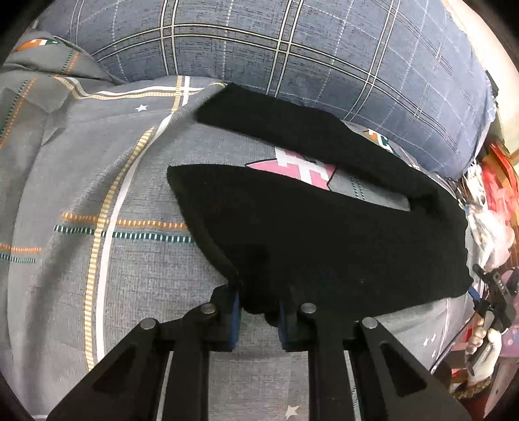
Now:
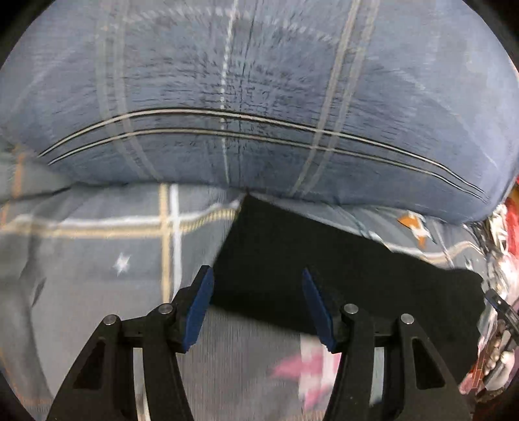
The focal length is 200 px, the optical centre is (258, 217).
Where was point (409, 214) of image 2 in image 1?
[370, 131]
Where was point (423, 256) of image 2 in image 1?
hidden
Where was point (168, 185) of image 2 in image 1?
[183, 76]
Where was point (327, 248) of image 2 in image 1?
[292, 107]
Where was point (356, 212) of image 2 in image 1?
hidden
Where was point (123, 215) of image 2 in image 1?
[149, 86]
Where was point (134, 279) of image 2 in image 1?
[149, 113]
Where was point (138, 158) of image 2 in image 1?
[168, 54]
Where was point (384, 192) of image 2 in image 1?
[337, 96]
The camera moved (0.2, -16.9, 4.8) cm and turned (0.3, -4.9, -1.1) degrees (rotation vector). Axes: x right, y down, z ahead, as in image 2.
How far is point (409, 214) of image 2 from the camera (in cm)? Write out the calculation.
Match in image 1: (370, 131)
Lens distortion: too large to triangulate
Estimated depth ≈ 26.4 cm
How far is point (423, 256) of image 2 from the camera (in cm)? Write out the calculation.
Match in image 1: hidden, so can't triangulate
Estimated depth ≈ 22.8 cm
